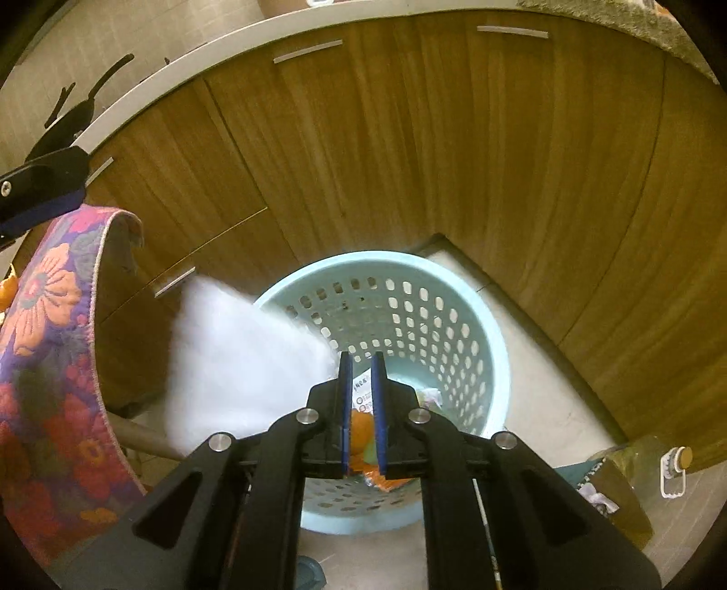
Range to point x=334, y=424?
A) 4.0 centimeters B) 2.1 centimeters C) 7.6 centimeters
C
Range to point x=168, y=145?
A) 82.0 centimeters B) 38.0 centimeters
B
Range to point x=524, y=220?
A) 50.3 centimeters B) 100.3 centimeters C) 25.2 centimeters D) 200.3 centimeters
A
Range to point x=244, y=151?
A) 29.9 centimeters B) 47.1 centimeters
B
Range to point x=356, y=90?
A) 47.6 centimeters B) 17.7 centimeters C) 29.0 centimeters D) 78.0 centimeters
A
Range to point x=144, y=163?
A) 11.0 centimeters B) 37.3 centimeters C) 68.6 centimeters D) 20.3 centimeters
B
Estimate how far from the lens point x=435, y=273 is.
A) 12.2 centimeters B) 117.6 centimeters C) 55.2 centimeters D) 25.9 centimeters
D
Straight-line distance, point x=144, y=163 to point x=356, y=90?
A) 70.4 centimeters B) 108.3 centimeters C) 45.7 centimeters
C
